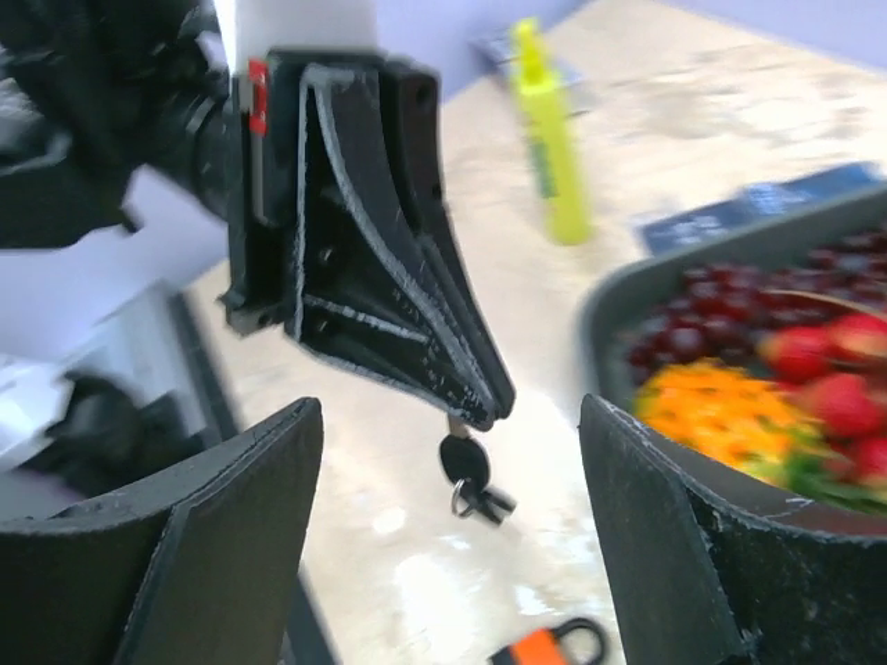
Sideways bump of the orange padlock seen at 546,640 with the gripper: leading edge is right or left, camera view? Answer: Right.
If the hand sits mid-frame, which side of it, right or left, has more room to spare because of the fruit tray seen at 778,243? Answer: Left.
